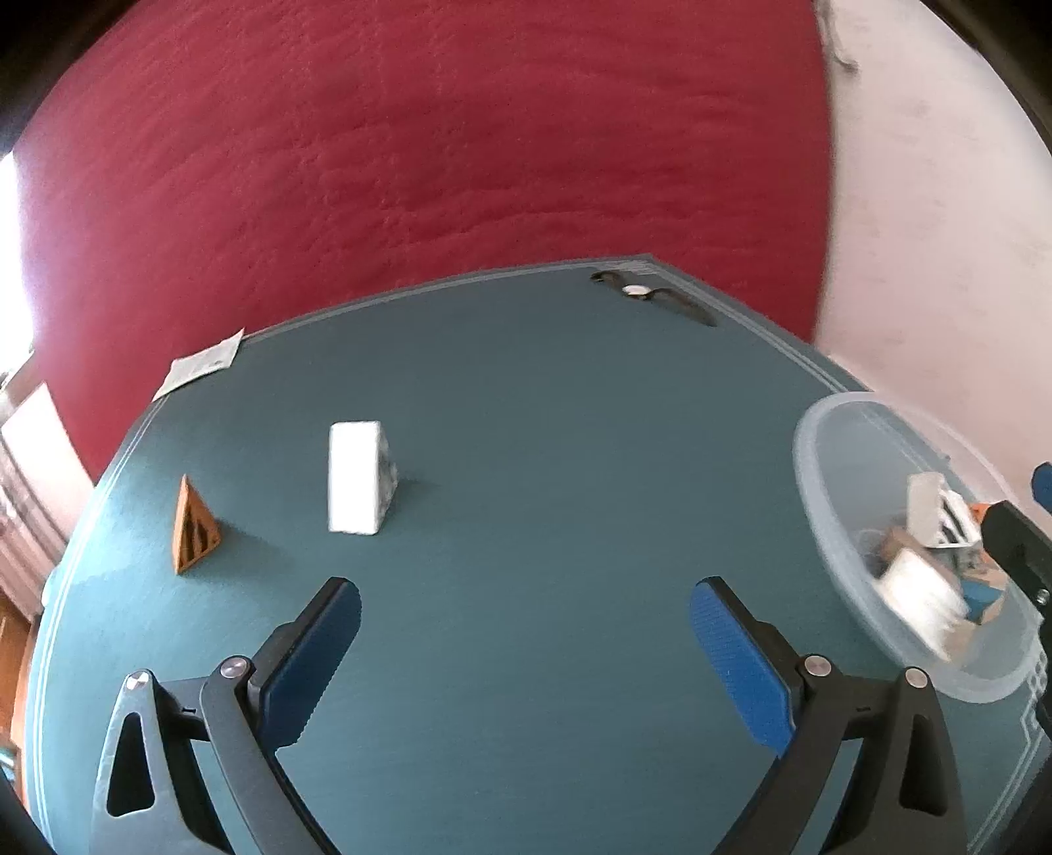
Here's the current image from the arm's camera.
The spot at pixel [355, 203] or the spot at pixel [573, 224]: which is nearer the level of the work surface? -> The spot at pixel [573, 224]
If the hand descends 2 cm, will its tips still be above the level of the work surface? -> Yes
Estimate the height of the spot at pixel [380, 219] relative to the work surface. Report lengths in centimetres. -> 10.5 cm
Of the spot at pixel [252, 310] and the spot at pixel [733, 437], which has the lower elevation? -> The spot at pixel [733, 437]
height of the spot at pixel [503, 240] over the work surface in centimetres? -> 4.1 cm
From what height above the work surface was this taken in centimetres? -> 15.7 cm
